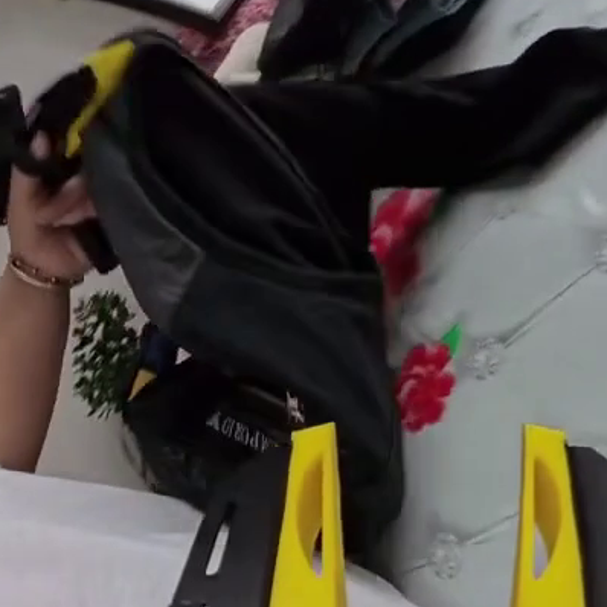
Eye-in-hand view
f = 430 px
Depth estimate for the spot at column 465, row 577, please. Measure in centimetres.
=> approx. 20.1 cm
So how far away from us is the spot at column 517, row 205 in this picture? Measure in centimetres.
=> approx. 29.7 cm
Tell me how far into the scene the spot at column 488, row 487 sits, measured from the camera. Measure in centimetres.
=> approx. 21.7 cm
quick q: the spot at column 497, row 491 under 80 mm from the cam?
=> no
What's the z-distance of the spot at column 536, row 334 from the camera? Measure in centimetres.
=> approx. 23.5 cm
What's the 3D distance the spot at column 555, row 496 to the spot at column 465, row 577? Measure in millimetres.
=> approx. 180 mm
